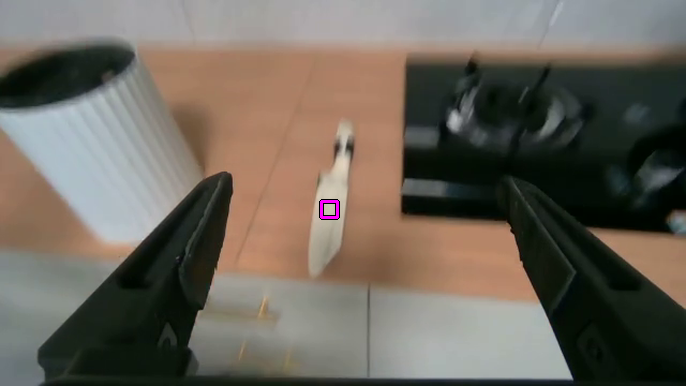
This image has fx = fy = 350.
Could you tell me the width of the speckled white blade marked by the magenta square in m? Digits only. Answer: 0.041
